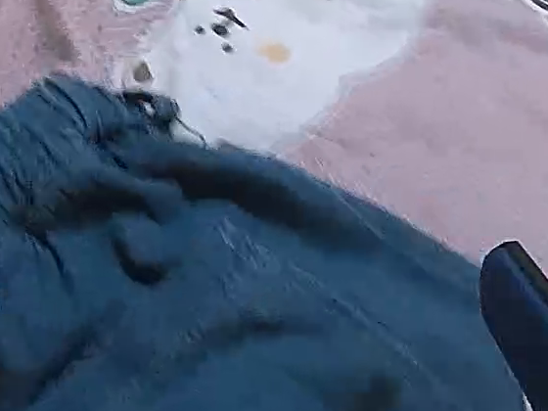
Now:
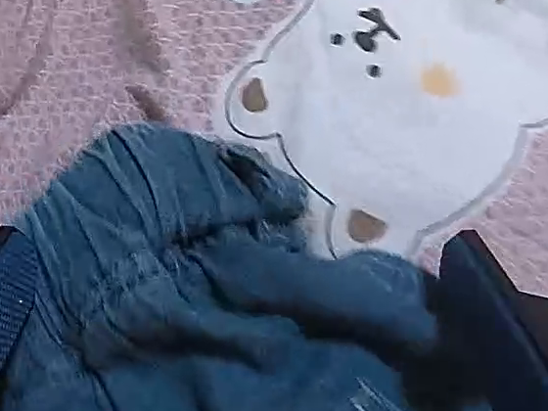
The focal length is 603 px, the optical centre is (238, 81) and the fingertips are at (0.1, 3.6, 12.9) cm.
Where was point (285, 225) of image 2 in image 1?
[163, 128]
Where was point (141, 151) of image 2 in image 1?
[67, 87]
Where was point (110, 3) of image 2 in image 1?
[33, 20]
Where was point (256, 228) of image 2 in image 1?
[148, 129]
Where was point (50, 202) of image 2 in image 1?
[2, 124]
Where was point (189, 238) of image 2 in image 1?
[104, 136]
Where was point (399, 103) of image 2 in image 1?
[247, 68]
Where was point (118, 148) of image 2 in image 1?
[50, 86]
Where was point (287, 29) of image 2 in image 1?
[162, 27]
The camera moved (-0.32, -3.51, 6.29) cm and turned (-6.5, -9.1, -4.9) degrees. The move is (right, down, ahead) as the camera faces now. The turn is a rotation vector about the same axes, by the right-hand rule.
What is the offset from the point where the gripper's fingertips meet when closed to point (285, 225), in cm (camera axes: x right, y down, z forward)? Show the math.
In image 1: (163, 128)
Lens distortion: small
With the camera's turn undone = (163, 128) rotated by (6.5, 9.1, 4.9) degrees = (258, 57)
Disparity in y = 57 - 225 = -168 px
Pixels from centre = 57 - 81 = -24 px
Depth = (focal length * move down - pixels from centre * move ahead) / disparity = (603 * (-3.51) - (-24) * 6.29) / (-168) = (-2116.53 - (-150.96)) / (-168) = -1965.57 / (-168) = 11.7 cm
Right of the camera = (x - centre x) * depth / focal length = (285 - 238) * 11.7 / 603 = 0.9 cm
Down from the camera = (y - centre y) * depth / focal length = (225 - 81) * 11.7 / 603 = 2.8 cm
From the fingertips = (right, down, depth) - fingertips = (0.9, 2.8, 11.7) - (0.1, 3.6, 12.9) = (0.8, -0.8, -1.2) cm
Would closing now pinch that exact spot? maybe
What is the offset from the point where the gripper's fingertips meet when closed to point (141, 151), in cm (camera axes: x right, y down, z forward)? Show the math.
In image 1: (67, 87)
Lens distortion: small
With the camera's turn undone = (67, 87) rotated by (6.5, 9.1, 4.9) degrees = (169, 9)
Disparity in y = 9 - 151 = -142 px
Pixels from centre = 9 - 81 = -72 px
Depth = (focal length * move down - pixels from centre * move ahead) / disparity = (603 * (-3.51) - (-72) * 6.29) / (-142) = (-2116.53 - (-452.88)) / (-142) = -1663.65 / (-142) = 11.7 cm
Right of the camera = (x - centre x) * depth / focal length = (141 - 238) * 11.7 / 603 = -1.9 cm
Down from the camera = (y - centre y) * depth / focal length = (151 - 81) * 11.7 / 603 = 1.4 cm
From the fingertips = (right, down, depth) - fingertips = (-1.9, 1.4, 11.7) - (0.1, 3.6, 12.9) = (-2.0, -2.2, -1.2) cm
Would closing now pinch that exact spot? no
